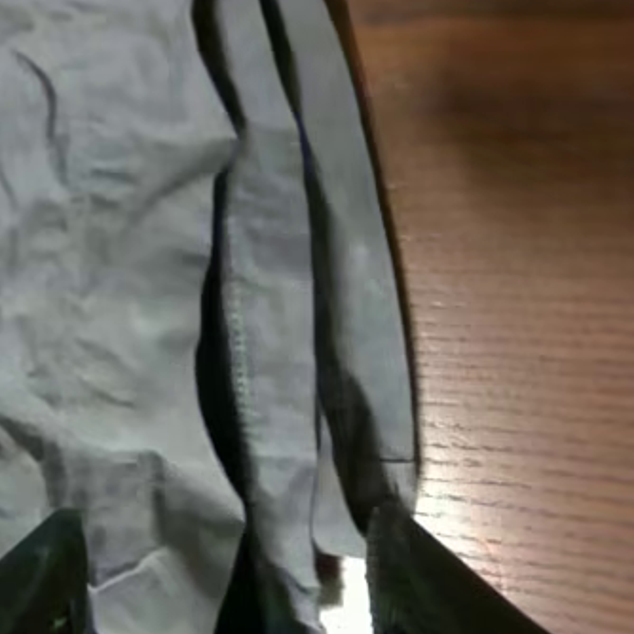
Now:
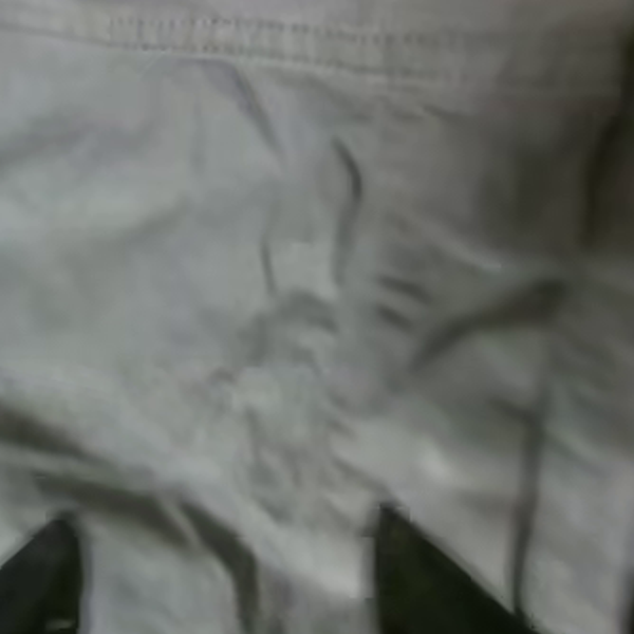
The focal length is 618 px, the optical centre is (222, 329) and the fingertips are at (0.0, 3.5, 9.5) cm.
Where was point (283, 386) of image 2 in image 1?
[38, 288]
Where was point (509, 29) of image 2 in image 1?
out of view
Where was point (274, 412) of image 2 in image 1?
[36, 314]
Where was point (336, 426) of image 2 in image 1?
[76, 310]
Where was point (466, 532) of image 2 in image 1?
[165, 373]
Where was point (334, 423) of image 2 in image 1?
[74, 309]
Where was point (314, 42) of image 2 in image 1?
out of view
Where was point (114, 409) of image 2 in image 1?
out of view
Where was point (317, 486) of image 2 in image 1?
[72, 367]
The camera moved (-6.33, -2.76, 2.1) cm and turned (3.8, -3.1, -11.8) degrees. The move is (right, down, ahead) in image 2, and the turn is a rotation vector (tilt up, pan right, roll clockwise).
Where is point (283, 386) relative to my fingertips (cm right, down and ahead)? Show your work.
In image 1: (38, 288)
Lens distortion: small
With the camera's turn undone = (38, 288) rotated by (-3.8, 3.1, 11.8) degrees = (82, 296)
Parallax in x = 82 − 283 = -201 px
Pixels from centre = 82 − 222 = -140 px
Depth = (focal length × move right − pixels from centre × move ahead) / parallax = (618 × (-6.33) − (-140) × 2.1) / (-201) = (-3911.94 − (-294)) / (-201) = -3617.94 / (-201) = 18.0 cm
Right of the camera = (x − centre x) × depth / focal length = (283 − 222) × 18.0 / 618 = 1.8 cm
Down from the camera = (y − centre y) × depth / focal length = (386 − 329) × 18.0 / 618 = 1.7 cm
Offset = (right, down, depth) − fingertips = (1.8, 1.7, 18.0) − (0.0, 3.5, 9.5) = (1.8, -1.8, 8.5) cm
If I closed now, would that point be between the fingertips? no
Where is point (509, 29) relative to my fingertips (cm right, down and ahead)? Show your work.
In image 1: out of view, so can't triangulate
Depth ≈ 14.9 cm
Right of the camera = (x − centre x) × depth / focal length = (509 − 222) × 14.9 / 618 = 6.9 cm
Down from the camera = (y − centre y) × depth / focal length = (29 − 329) × 14.9 / 618 = -7.2 cm
Offset = (right, down, depth) − fingertips = (6.9, -7.2, 14.9) − (0.0, 3.5, 9.5) = (6.9, -10.7, 5.4) cm
If I closed now, would that point be between the fingertips? no
